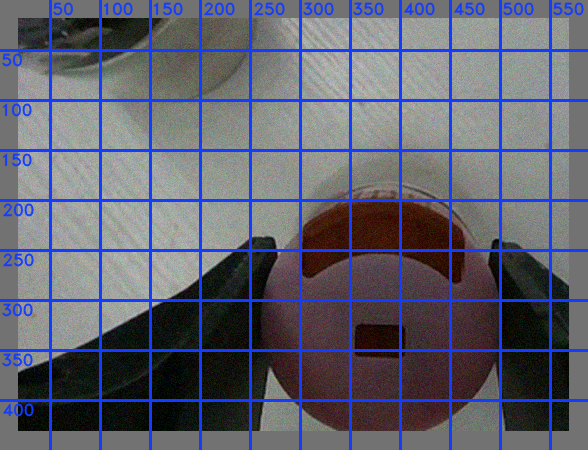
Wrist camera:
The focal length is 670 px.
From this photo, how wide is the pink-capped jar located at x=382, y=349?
4.5cm
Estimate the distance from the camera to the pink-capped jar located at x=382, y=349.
12.1cm
